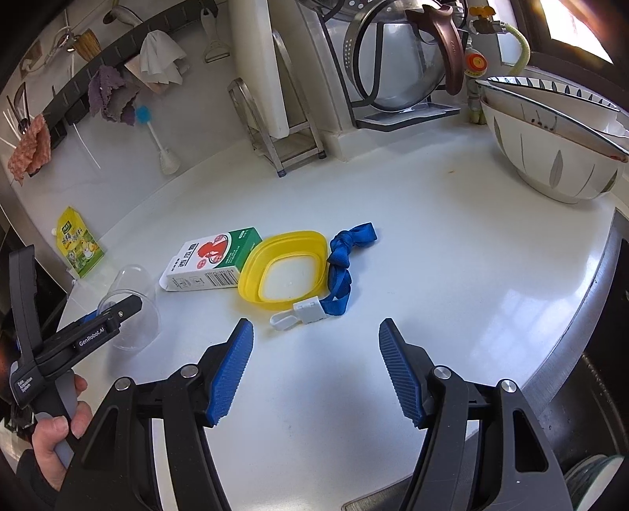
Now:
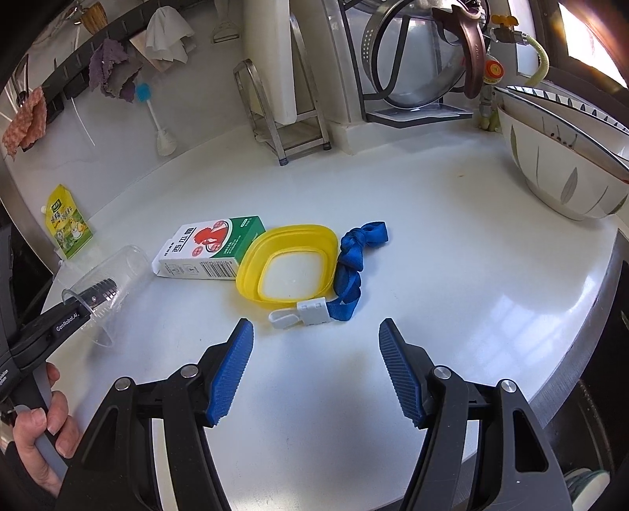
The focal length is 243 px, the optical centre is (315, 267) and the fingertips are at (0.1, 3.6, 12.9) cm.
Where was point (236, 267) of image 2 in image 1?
[237, 275]
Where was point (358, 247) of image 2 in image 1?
[344, 247]
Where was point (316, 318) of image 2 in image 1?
[313, 316]
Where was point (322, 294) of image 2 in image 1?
[315, 292]
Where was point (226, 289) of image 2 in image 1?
[230, 296]
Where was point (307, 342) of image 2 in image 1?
[306, 340]
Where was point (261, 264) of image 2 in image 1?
[260, 270]
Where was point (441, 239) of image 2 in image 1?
[431, 235]
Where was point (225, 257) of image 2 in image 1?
[226, 266]
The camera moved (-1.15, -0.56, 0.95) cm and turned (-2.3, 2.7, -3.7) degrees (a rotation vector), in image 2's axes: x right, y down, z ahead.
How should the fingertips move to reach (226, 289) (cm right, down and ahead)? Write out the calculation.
Match in image 1: (230, 296)
Lens distortion: small
Without the rotation = (230, 296) rotated by (2.3, -2.7, 3.7) degrees = (216, 281)
Parallax in x = 216 - 226 = -10 px
Pixels from centre = 216 - 315 = -99 px
Depth = (focal length * move right - pixels from centre * move ahead) / parallax = (243 * (-1.15) - (-99) * 0.95) / (-10) = (-279.45 - (-94.05)) / (-10) = -185.4 / (-10) = 18.5 cm
Right of the camera ~ -7.2 cm
Down from the camera ~ 1.8 cm
Offset = (right, down, depth) - fingertips = (-7.2, 1.8, 18.5) - (0.1, 3.6, 12.9) = (-7.3, -1.8, 5.6) cm
Is that point where the fingertips would close? no
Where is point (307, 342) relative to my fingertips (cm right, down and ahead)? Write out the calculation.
Match in image 1: (306, 340)
Lens distortion: small
Without the rotation = (306, 340) rotated by (2.3, -2.7, 3.7) degrees = (290, 329)
Parallax in x = 290 - 307 = -17 px
Pixels from centre = 290 - 315 = -25 px
Depth = (focal length * move right - pixels from centre * move ahead) / parallax = (243 * (-1.15) - (-25) * 0.95) / (-17) = (-279.45 - (-23.75)) / (-17) = -255.7 / (-17) = 15.0 cm
Right of the camera = (x - centre x) * depth / focal length = (307 - 315) * 15.0 / 243 = -0.5 cm
Down from the camera = (y - centre y) * depth / focal length = (342 - 267) * 15.0 / 243 = 4.6 cm
Offset = (right, down, depth) - fingertips = (-0.5, 4.6, 15.0) - (0.1, 3.6, 12.9) = (-0.6, 1.0, 2.1) cm
Is that point where the fingertips would close? no
